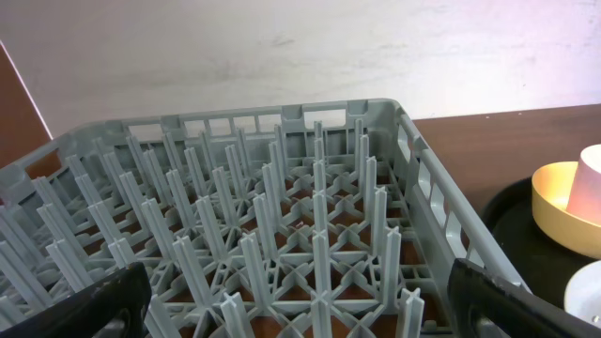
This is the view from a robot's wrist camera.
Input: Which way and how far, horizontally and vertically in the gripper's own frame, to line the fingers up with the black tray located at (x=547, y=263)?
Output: Right 0.239 meters, then down 0.137 meters
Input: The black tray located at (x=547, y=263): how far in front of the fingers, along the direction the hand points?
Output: 0.152 meters
